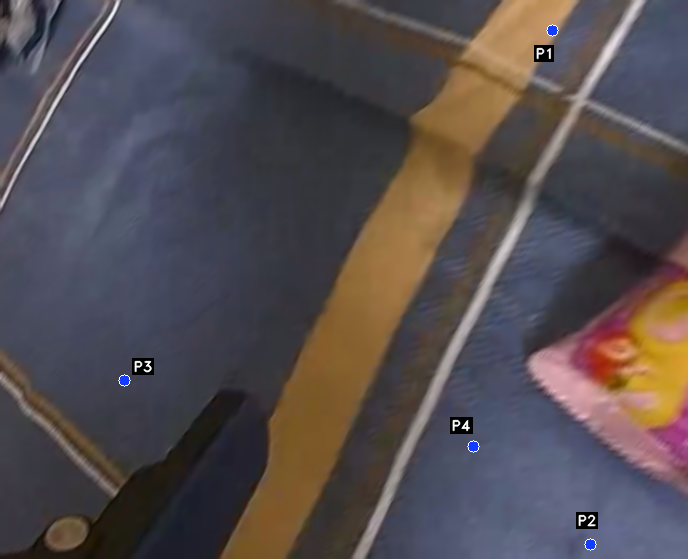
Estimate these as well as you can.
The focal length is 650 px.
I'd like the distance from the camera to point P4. 18.4 centimetres.
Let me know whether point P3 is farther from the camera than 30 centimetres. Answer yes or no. No.
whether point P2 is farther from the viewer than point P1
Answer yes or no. No.
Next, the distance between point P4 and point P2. 4.6 centimetres.
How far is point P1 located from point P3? 20.4 centimetres.
